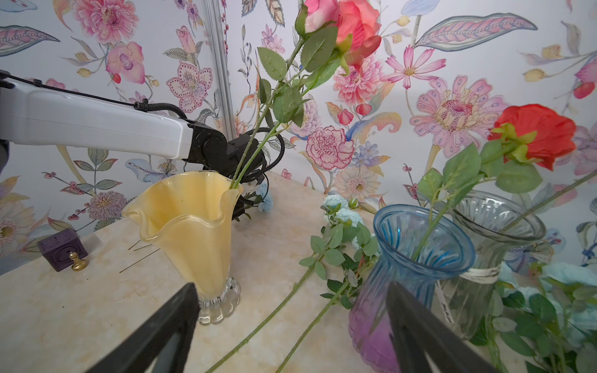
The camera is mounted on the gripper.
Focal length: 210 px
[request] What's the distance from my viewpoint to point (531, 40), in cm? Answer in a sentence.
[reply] The estimated depth of point (531, 40) from the camera is 33.2 centimeters.
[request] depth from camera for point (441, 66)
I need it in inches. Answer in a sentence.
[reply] From the lens, point (441, 66) is about 16.0 inches away.
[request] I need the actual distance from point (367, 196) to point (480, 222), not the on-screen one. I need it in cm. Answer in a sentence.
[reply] The distance separating point (367, 196) and point (480, 222) is roughly 30.7 centimeters.
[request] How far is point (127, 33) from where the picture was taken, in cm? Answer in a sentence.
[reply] Point (127, 33) sits 55.2 centimeters from the camera.
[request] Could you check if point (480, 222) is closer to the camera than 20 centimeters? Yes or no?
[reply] No
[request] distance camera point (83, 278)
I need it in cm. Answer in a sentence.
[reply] Point (83, 278) lies at roughly 44.9 centimeters from the camera.
